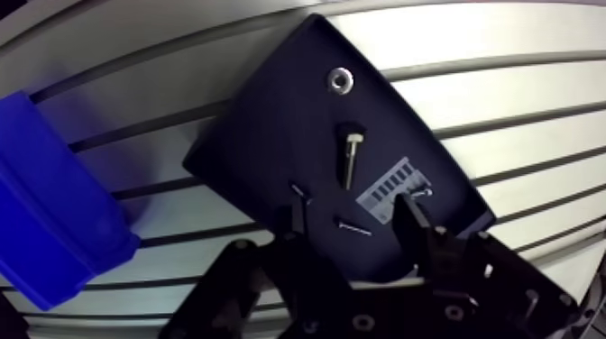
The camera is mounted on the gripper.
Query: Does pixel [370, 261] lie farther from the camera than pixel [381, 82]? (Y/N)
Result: Y
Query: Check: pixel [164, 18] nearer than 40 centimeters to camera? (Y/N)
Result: Y
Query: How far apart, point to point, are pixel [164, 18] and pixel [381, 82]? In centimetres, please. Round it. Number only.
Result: 15
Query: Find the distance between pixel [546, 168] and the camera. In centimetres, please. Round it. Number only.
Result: 26
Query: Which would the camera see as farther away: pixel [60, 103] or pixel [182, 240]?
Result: pixel [182, 240]
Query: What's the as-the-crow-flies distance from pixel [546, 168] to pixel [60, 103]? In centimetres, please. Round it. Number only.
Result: 42
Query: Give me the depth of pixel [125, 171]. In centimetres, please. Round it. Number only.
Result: 25
